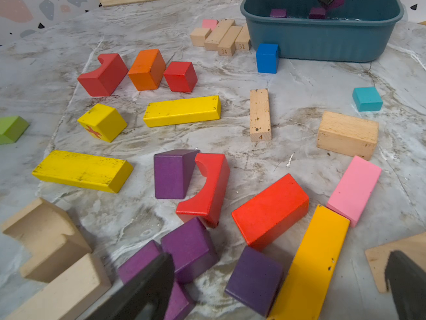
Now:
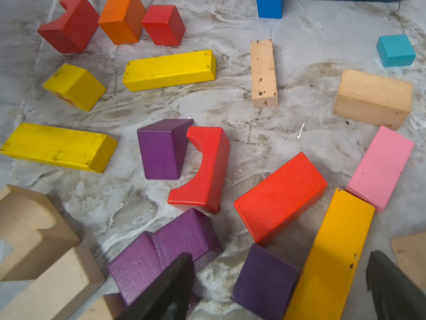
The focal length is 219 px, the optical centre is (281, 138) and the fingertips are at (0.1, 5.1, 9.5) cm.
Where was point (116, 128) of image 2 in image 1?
[133, 156]
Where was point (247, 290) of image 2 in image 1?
[239, 284]
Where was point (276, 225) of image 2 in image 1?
[266, 231]
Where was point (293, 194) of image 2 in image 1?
[280, 206]
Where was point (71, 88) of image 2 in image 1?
[101, 122]
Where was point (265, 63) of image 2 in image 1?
[262, 106]
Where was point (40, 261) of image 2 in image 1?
[57, 265]
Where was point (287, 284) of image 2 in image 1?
[274, 280]
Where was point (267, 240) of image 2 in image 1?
[258, 245]
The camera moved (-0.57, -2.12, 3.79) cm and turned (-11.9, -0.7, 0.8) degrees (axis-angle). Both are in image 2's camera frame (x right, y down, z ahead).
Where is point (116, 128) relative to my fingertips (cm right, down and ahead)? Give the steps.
Match in image 1: (133, 156)
Lens distortion: small
Without the rotation = (133, 156) rotated by (11.9, 0.7, -0.8) degrees = (136, 112)
Shift in x = 136 - 116 = 20 px
Pixels from centre = 136 - 281 = -145 px
Depth = (focal length * move right - pixels from centre * move ahead) / shift = (219 * (-0.57) - (-145) * 3.79) / 20 = (-124.83 - (-549.55)) / 20 = 424.72 / 20 = 21.2 cm
Right of the camera = (x - centre x) * depth / focal length = (116 - 281) * 21.2 / 219 = -16.0 cm
Down from the camera = (y - centre y) * depth / focal length = (128 - 138) * 21.2 / 219 = -1.0 cm
Offset = (right, down, depth) - fingertips = (-16.0, -1.0, 21.2) - (0.1, 5.1, 9.5) = (-16.1, -6.1, 11.7) cm
Between the fingers? no
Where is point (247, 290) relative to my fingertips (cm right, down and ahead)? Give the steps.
Match in image 1: (239, 284)
Lens distortion: small
Without the rotation = (239, 284) rotated by (11.9, 0.7, -0.8) degrees = (248, 226)
Shift in y = 226 - 290 = -64 px
Pixels from centre = 226 - 138 = 88 px
Depth = (focal length * move down - pixels from centre * move ahead) / shift = (219 * (-2.12) - 88 * 3.79) / (-64) = (-464.28 - 333.52) / (-64) = -797.8 / (-64) = 12.5 cm
Right of the camera ≈ -1.9 cm
Down from the camera ≈ 8.1 cm
Offset = (right, down, depth) - fingertips = (-1.9, 8.1, 12.5) - (0.1, 5.1, 9.5) = (-2.0, 3.0, 3.0) cm
Between the fingers? no
